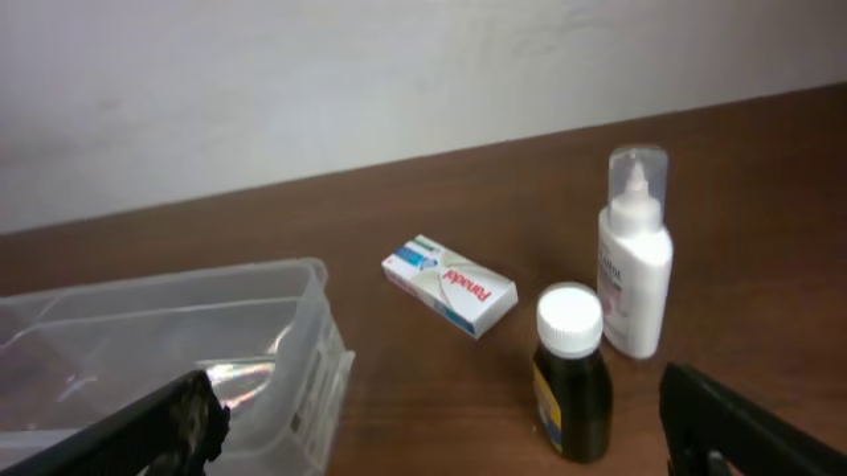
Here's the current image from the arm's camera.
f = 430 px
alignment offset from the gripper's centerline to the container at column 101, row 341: left by 0.301 meters / down by 0.185 meters
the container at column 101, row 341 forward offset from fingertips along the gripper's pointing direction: 0.248 meters
